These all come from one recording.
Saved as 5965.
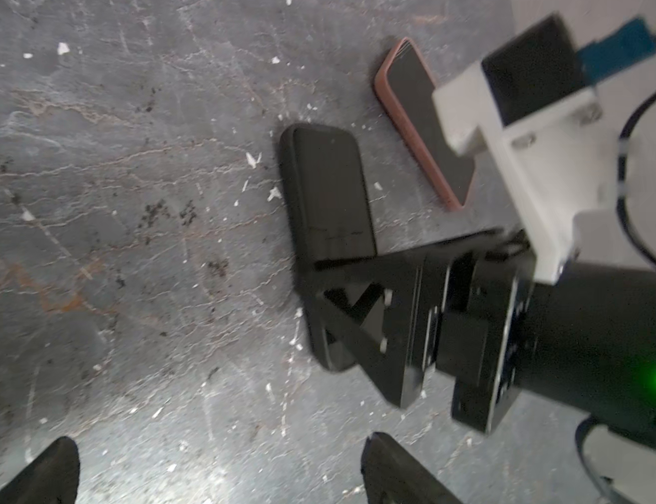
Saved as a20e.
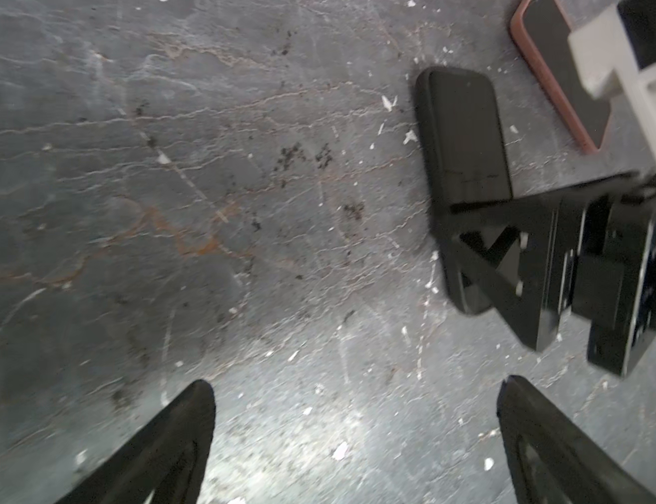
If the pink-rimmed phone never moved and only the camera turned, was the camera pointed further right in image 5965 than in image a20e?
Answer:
yes
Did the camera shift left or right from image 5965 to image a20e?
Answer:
left
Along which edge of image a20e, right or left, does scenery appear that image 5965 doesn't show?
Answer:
left
